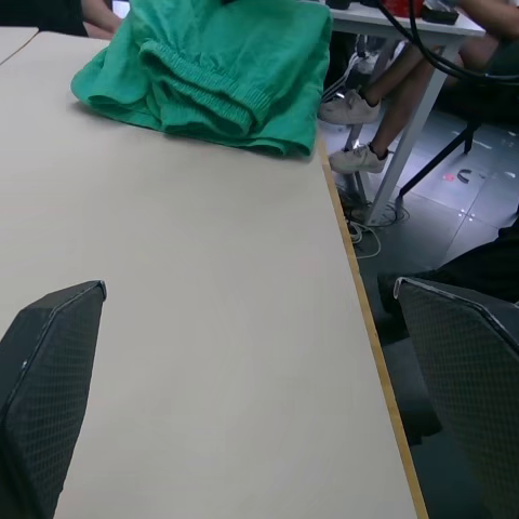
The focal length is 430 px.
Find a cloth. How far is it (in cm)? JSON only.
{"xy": [229, 75], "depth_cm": 42.3}
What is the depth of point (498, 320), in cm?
7.2
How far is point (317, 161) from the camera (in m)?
0.403
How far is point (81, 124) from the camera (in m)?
0.418
